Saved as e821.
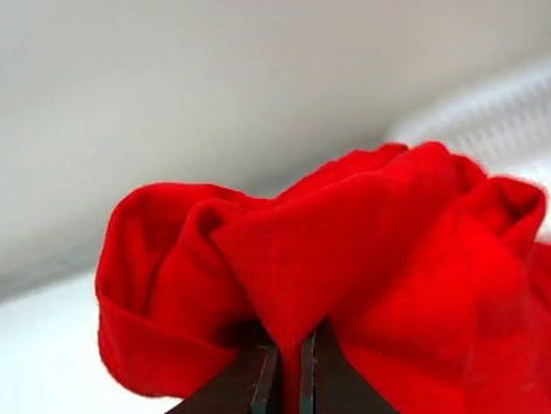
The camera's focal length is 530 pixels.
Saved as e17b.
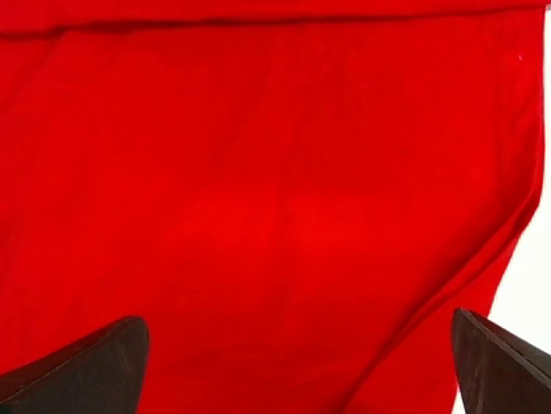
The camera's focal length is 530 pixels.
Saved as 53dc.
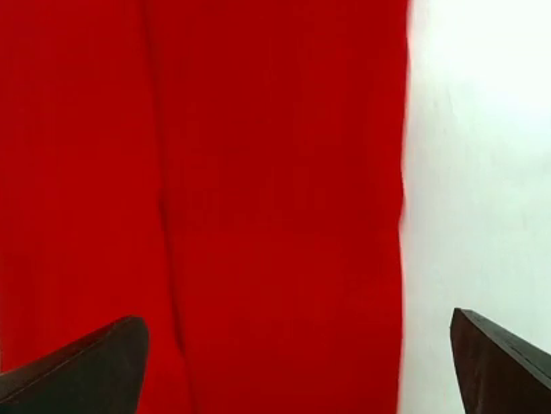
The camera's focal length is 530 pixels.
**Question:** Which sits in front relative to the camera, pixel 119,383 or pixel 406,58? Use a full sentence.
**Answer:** Between pixel 119,383 and pixel 406,58, the lens is nearest to pixel 119,383.

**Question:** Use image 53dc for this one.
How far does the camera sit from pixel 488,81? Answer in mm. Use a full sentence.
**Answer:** The estimated depth of pixel 488,81 from the camera is 233 millimetres.

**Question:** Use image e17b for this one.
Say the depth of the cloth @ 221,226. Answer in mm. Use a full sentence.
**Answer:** The distance between the lens and the cloth @ 221,226 is 274 millimetres.

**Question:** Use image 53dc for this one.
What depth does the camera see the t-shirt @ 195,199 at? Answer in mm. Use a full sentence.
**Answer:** The t-shirt @ 195,199 lies at roughly 277 millimetres from the camera.

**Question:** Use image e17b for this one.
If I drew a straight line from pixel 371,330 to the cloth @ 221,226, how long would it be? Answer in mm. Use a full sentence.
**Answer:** A straight line from pixel 371,330 to the cloth @ 221,226 would be 93 millimetres long.

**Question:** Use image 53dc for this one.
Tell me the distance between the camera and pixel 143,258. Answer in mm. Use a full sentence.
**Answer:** The distance from the camera to pixel 143,258 comes out to 288 millimetres.

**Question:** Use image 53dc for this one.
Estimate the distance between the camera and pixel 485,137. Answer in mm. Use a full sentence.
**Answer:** The depth of pixel 485,137 is 234 millimetres.

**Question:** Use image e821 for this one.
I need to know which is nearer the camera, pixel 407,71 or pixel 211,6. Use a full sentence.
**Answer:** Looking at pixel 407,71 and pixel 211,6, the camera sits closer to pixel 211,6.

